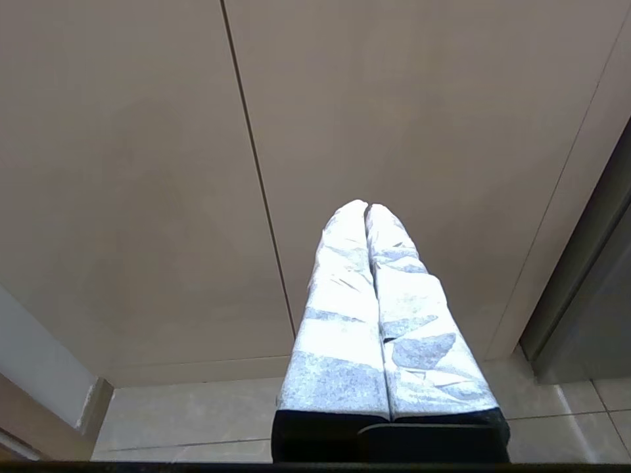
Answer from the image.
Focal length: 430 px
[request] Estimate depth: the spot at pixel (187, 52). Reply in plain English.
[reply] Maybe 510 mm.
[request] Which sits further from the lens, the spot at pixel (156, 430) or the spot at pixel (85, 27)? Reply in plain English.
[reply] The spot at pixel (156, 430) is more distant.
[request] The cabinet doors located at (405, 131) or the spot at pixel (79, 311), which one's closer? Reply in plain English.
[reply] Closer: the cabinet doors located at (405, 131)
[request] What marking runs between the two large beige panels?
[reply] a thin dark line
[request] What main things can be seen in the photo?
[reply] beige panels, tiled floor, gripper fingers
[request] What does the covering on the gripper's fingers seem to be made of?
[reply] It seems to be made of wrinkled white and grey tape or wrapping.
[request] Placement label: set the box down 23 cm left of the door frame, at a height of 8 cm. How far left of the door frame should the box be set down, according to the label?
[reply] The box should be set down 23 cm left of the door frame.
